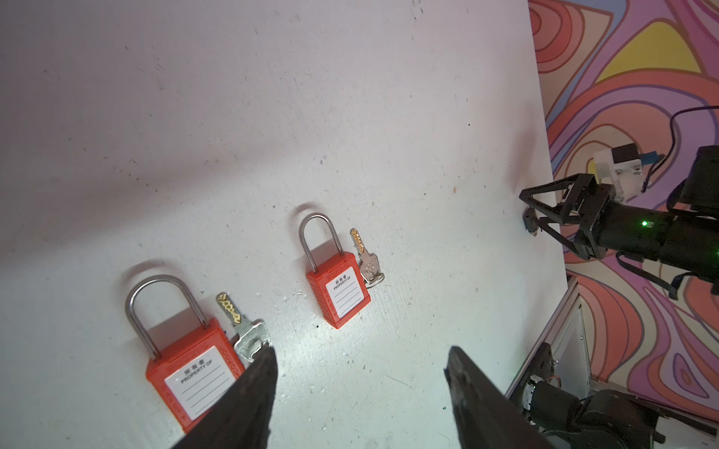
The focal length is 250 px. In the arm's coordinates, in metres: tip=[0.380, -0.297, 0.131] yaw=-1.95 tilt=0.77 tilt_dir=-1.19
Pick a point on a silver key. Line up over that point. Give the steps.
Silver key: pixel (253, 332)
Spot straight below the gripper: (269, 297)
Error right in the picture ≈ -0.012 m
Error up in the picture ≈ -0.022 m
Picture right, in the arm's axes = (cos(yaw), sin(yaw)) = (cos(-1.95), sin(-1.95)) = (-0.370, -0.929)
Picture up, in the arm's axes = (-sin(yaw), cos(yaw)) = (0.929, -0.370)
Move = error right * picture right + error up * picture up = -0.012 * (-0.370, -0.929) + (-0.022) * (0.929, -0.370) = (-0.016, 0.019) m
Goal = tip + move = (0.380, -0.297) + (-0.016, 0.019) = (0.364, -0.278) m
Length of the move = sqrt((-0.016)^2 + 0.019^2) = 0.025 m
Lined up before the move (within 0.02 m)? 0.025 >= 0.02, so no
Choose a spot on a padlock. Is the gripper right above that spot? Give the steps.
Padlock: pixel (196, 368)
Spot straight below the gripper: (269, 297)
Error right in the picture ≈ -0.047 m
Error up in the picture ≈ -0.027 m
Picture right, in the arm's axes = (cos(yaw), sin(yaw)) = (cos(-1.95), sin(-1.95)) = (-0.370, -0.929)
Picture up, in the arm's axes = (-sin(yaw), cos(yaw)) = (0.929, -0.370)
Move = error right * picture right + error up * picture up = -0.047 * (-0.370, -0.929) + (-0.027) * (0.929, -0.370) = (-0.008, 0.054) m
Goal = tip + move = (0.380, -0.297) + (-0.008, 0.054) = (0.372, -0.243) m
Length of the move = sqrt((-0.008)^2 + 0.054^2) = 0.055 m
Lined up (within 0.02 m)? 0.055 >= 0.02, so no
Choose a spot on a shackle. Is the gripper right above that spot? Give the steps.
Shackle: pixel (163, 278)
Spot straight below the gripper: (269, 297)
Error right in the picture ≈ -0.064 m
Error up in the picture ≈ 0.022 m
Picture right, in the arm's axes = (cos(yaw), sin(yaw)) = (cos(-1.95), sin(-1.95)) = (-0.370, -0.929)
Picture up, in the arm's axes = (-sin(yaw), cos(yaw)) = (0.929, -0.370)
Move = error right * picture right + error up * picture up = -0.064 * (-0.370, -0.929) + 0.022 * (0.929, -0.370) = (0.044, 0.051) m
Goal = tip + move = (0.380, -0.297) + (0.044, 0.051) = (0.424, -0.246) m
Length of the move = sqrt(0.044^2 + 0.051^2) = 0.067 m
Lined up (within 0.02 m)? 0.067 >= 0.02, so no
